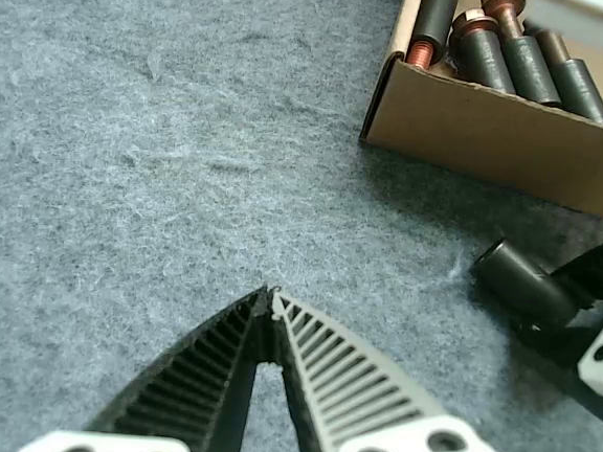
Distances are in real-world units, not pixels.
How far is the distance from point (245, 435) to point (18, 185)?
124 mm

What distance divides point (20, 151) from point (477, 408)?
0.634 feet

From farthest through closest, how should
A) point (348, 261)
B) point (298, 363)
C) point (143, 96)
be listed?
point (143, 96)
point (348, 261)
point (298, 363)

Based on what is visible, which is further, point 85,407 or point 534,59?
point 534,59

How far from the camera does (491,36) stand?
0.664 feet

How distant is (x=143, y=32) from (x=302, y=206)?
108mm

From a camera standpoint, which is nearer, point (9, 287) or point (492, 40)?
point (9, 287)

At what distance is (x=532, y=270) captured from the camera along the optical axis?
6.54 inches

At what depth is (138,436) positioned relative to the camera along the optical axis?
0.08 meters

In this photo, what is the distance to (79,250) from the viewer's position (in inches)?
6.71

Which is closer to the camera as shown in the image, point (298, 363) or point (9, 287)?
point (298, 363)

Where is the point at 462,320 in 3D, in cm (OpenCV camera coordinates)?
(5.8, 3.4, 17.2)

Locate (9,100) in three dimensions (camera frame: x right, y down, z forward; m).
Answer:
(-0.118, -0.051, 0.192)

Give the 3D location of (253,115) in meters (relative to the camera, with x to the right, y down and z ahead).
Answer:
(-0.020, -0.046, 0.198)

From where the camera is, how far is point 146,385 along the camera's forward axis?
0.09 metres

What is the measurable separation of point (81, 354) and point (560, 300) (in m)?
0.16

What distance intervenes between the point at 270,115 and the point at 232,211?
0.154ft

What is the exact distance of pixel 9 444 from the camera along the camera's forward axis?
145 millimetres

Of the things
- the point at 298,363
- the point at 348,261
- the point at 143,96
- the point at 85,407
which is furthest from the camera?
the point at 143,96

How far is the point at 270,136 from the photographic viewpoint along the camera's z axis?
0.20 metres

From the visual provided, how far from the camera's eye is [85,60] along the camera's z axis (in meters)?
0.20

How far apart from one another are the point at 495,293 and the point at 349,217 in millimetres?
60

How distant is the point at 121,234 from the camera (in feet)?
0.57
